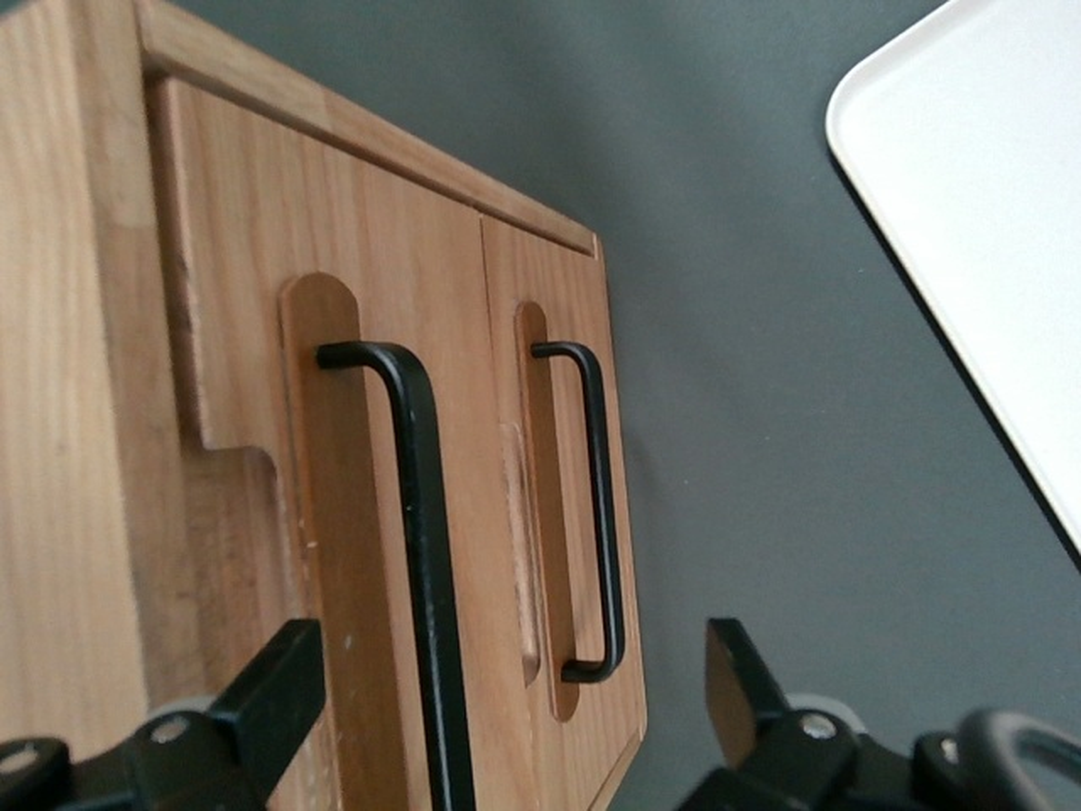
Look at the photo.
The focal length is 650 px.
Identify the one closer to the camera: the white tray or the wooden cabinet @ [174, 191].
The wooden cabinet

